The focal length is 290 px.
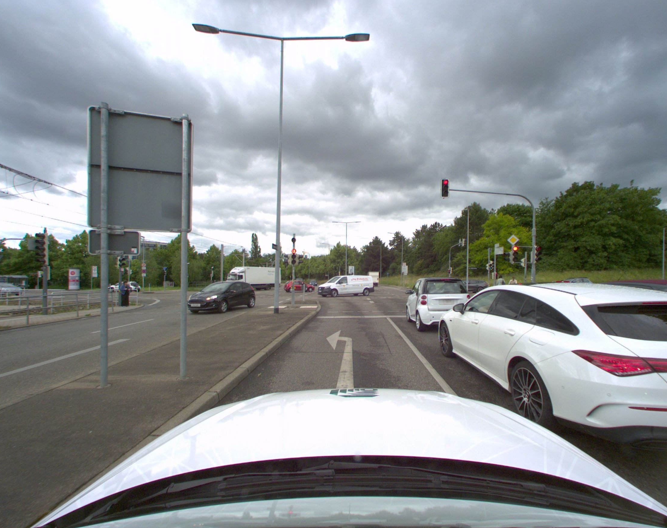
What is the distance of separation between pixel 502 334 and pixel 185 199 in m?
4.51

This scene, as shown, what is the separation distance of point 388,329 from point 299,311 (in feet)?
16.8

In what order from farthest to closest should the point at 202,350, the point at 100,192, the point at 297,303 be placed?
the point at 297,303 > the point at 202,350 > the point at 100,192

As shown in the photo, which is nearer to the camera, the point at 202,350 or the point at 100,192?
the point at 100,192

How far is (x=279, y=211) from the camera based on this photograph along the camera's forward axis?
1216cm

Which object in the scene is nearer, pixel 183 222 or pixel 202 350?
pixel 183 222

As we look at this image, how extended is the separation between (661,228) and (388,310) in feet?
207

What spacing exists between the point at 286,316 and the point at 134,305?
13122mm

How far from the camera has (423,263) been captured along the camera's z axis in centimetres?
7721

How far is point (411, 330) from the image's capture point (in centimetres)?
825

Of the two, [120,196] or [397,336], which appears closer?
[120,196]

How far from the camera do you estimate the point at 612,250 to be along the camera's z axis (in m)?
44.9

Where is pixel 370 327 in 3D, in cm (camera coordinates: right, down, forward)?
(117, 196, 898)

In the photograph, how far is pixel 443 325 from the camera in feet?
18.3

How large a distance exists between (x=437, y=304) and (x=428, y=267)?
7349 centimetres

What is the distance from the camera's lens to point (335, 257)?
228 ft

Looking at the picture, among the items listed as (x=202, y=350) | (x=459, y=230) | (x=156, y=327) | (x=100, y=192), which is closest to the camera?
(x=100, y=192)

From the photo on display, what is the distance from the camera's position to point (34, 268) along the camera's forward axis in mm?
63615

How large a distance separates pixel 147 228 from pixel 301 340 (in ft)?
13.6

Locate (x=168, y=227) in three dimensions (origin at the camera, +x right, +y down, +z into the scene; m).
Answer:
(-2.37, -0.51, 4.40)

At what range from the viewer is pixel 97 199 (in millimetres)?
4229

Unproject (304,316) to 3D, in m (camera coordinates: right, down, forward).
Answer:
(-1.05, 1.94, 10.85)

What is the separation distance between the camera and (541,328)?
2.79 meters
